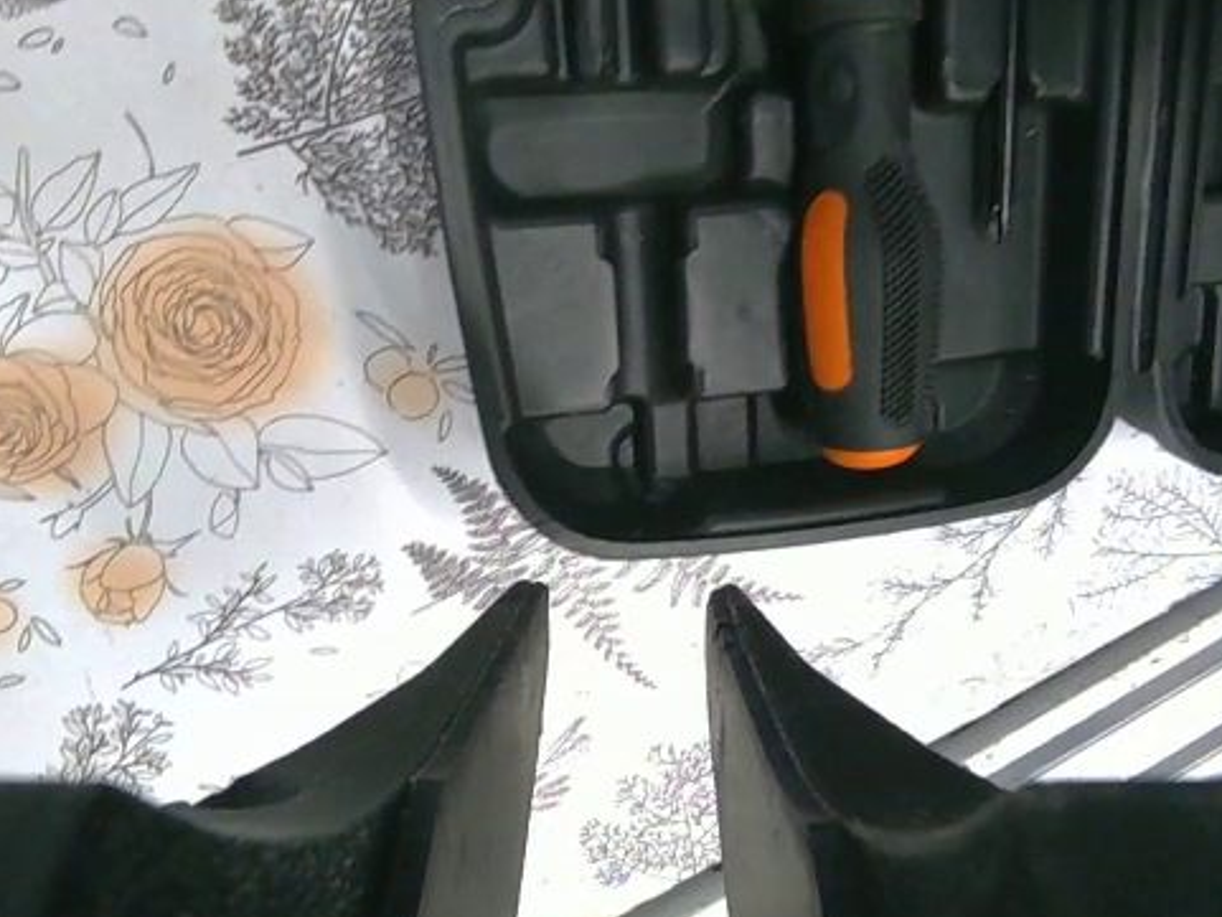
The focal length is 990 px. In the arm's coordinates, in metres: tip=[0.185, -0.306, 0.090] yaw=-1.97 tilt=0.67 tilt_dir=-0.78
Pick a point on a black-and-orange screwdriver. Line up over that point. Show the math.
Black-and-orange screwdriver: at (870, 250)
Where the gripper would land: (558, 516)
Offset right in the picture ≈ 0.062 m
Offset up in the picture ≈ 0.051 m
Picture right, in the arm's axes = (cos(yaw), sin(yaw)) = (cos(-1.97), sin(-1.97)) = (-0.389, -0.921)
Picture up, in the arm's axes = (-sin(yaw), cos(yaw)) = (0.921, -0.389)
Move = offset right × picture right + offset up × picture up = 0.062 × (-0.389, -0.921) + 0.051 × (0.921, -0.389) = (0.023, -0.077) m
Target = tip + move = (0.185, -0.306) + (0.023, -0.077) = (0.208, -0.383) m
Distance to move = √(0.023² + (-0.077)²) = 0.080 m
Lined up before moving (within 0.02 m)? 0.080 ≥ 0.02, so no
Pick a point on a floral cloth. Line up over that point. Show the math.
Floral cloth: at (163, 499)
Where the gripper would land: (558, 516)
Offset right in the picture ≈ -0.077 m
Offset up in the picture ≈ 0.000 m
Picture right, in the arm's axes = (cos(yaw), sin(yaw)) = (cos(-1.97), sin(-1.97)) = (-0.389, -0.921)
Picture up, in the arm's axes = (-sin(yaw), cos(yaw)) = (0.921, -0.389)
Move = offset right × picture right + offset up × picture up = -0.077 × (-0.389, -0.921) + 0.000 × (0.921, -0.389) = (0.030, 0.071) m
Target = tip + move = (0.185, -0.306) + (0.030, 0.071) = (0.215, -0.235) m
Distance to move = √(0.030² + 0.071²) = 0.077 m
Lined up before moving (within 0.02 m)? 0.077 ≥ 0.02, so no
